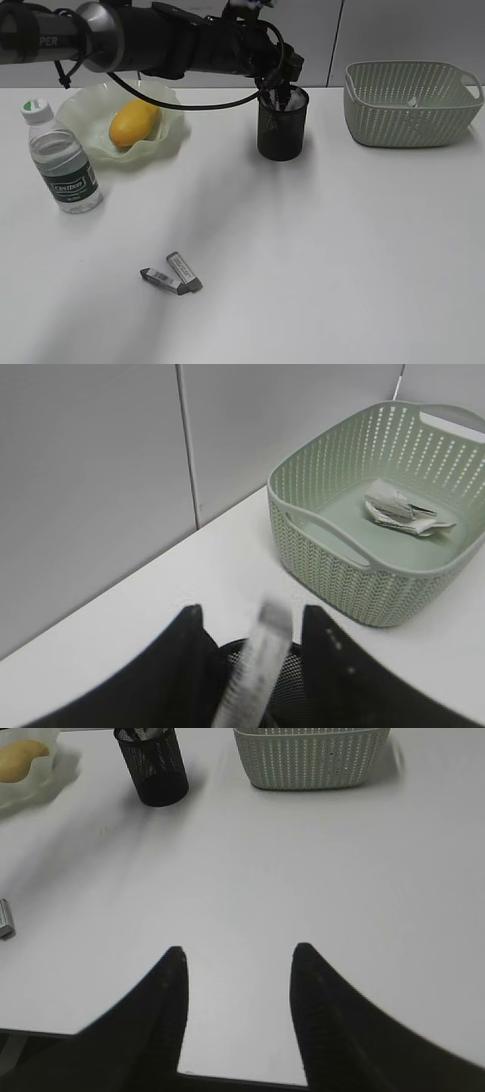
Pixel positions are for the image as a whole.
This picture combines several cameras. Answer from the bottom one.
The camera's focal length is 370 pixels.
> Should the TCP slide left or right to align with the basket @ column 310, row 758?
right
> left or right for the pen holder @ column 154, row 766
left
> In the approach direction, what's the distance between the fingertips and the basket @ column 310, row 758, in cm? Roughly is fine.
approx. 38 cm
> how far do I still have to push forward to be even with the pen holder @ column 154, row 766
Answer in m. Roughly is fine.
approx. 0.41 m
